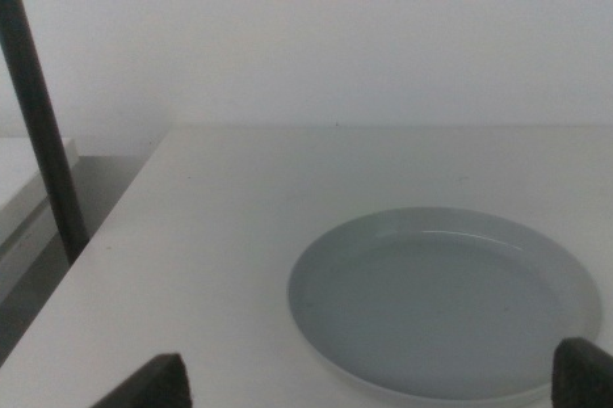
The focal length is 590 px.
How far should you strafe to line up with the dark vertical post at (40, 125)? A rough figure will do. Left 211 mm
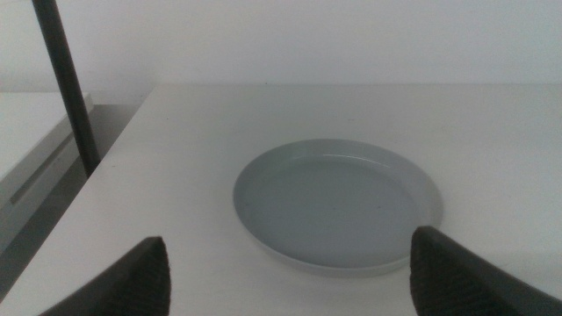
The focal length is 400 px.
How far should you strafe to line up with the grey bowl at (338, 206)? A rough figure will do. Right 51 mm
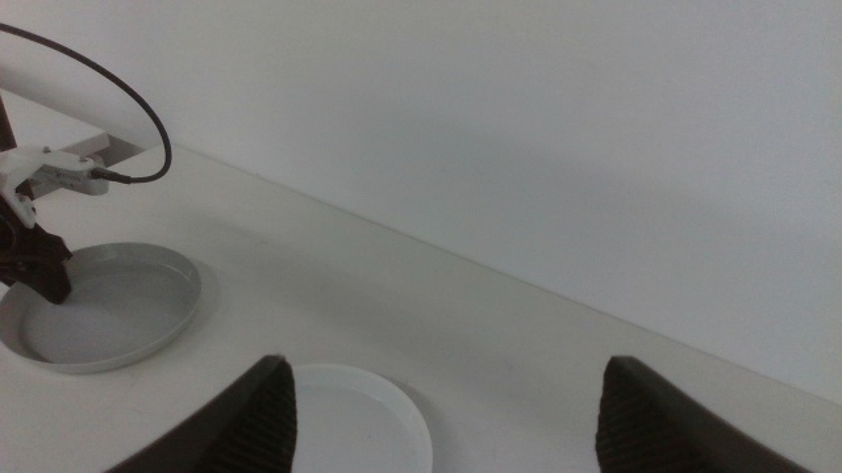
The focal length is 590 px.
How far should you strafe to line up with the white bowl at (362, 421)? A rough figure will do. Left 59 mm
